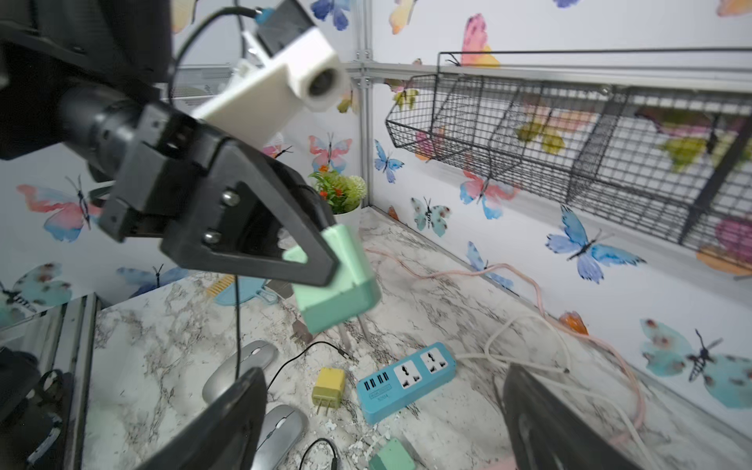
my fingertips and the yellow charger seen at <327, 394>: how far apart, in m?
Close to 0.341 m.

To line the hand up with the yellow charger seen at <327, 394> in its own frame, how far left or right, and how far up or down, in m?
Shift 0.075 m to the left and 0.278 m down.

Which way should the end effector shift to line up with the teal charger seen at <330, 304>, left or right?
left

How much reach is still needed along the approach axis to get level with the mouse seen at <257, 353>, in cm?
24.6 cm from the fingertips.

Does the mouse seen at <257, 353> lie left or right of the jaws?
From what I can see, left.

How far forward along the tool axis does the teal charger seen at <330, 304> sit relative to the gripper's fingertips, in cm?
Looks like 3.8 cm.

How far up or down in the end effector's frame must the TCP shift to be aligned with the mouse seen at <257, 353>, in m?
The gripper's vertical error to the mouse seen at <257, 353>, expressed in its own frame, is 0.276 m down.

